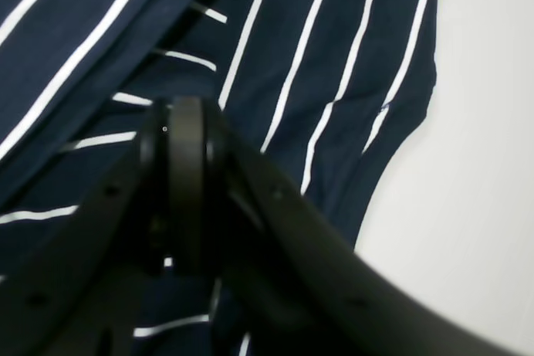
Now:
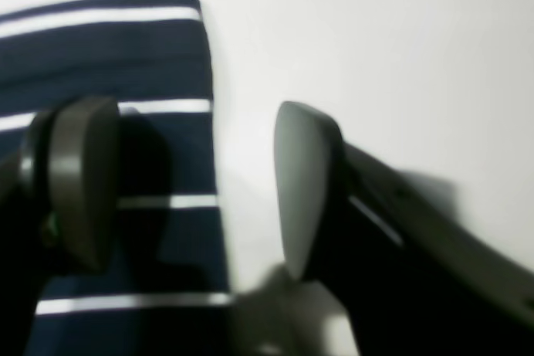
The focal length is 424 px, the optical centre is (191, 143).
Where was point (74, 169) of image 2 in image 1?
moved
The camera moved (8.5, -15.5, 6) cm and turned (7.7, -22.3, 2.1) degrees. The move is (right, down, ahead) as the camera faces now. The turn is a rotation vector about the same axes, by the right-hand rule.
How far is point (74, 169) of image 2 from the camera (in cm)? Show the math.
Match in image 1: it moved, so can't triangulate
Estimated depth: about 8.2 cm
